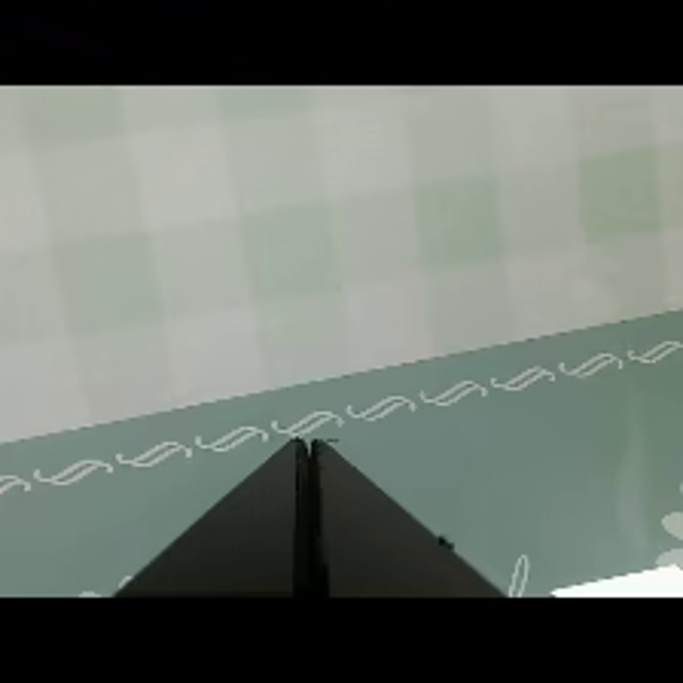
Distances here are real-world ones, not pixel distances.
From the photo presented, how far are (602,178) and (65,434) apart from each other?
0.883 feet

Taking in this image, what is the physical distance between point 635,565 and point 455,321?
159 mm

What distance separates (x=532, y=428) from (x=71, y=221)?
0.230 meters

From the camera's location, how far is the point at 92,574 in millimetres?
328

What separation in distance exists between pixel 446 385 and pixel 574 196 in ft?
0.347

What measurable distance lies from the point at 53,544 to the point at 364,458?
0.472 feet

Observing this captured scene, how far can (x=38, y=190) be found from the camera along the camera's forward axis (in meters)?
0.303

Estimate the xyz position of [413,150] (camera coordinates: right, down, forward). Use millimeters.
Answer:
(42, -90, 325)

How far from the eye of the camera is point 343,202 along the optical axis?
1.060 ft

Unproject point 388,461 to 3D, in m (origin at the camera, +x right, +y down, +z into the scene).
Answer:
(0.033, 0.051, 0.343)

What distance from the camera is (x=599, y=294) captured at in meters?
0.347

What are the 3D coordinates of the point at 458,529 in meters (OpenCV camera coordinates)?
(0.068, 0.085, 0.353)

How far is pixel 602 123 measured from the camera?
0.336 metres

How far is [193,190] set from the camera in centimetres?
31.3

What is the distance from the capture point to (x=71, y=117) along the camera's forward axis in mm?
301

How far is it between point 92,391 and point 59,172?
93 millimetres

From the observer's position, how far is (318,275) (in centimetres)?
32.6

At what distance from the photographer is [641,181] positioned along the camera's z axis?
0.343m
